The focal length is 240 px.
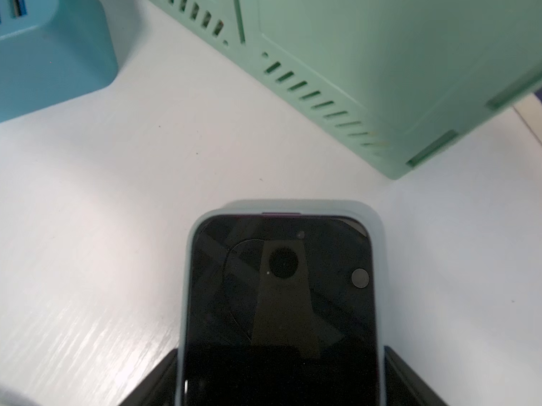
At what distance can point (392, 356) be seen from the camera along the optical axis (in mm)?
77

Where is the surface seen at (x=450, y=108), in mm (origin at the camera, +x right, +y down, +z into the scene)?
(45, -22, 60)

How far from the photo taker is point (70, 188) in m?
0.110

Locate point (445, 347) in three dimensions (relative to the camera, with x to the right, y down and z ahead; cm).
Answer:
(7.2, 5.6, 9.3)

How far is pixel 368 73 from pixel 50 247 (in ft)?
0.449

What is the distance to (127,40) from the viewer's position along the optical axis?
0.403 ft

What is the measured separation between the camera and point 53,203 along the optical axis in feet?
0.356

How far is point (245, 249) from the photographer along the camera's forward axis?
0.287 ft

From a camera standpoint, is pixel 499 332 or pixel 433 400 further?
pixel 499 332

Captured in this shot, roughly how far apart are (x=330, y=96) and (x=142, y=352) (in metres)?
0.118

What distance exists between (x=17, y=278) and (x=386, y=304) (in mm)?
155

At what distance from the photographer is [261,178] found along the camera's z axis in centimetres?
10.8

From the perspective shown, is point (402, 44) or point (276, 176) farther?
point (276, 176)

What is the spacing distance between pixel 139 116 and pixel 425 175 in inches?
5.26

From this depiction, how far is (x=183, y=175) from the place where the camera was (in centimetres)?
10.9

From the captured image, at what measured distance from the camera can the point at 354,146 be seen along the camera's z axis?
0.327 ft

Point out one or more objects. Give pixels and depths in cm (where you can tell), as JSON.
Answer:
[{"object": "blue-cased phone", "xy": [280, 301]}, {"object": "green rack", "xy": [390, 78], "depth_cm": 6.5}]
